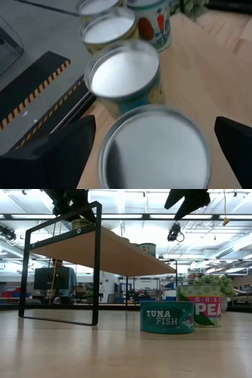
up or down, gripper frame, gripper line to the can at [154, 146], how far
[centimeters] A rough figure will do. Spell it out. one centimetre down
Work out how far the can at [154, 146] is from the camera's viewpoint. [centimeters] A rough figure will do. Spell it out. ten centimetres
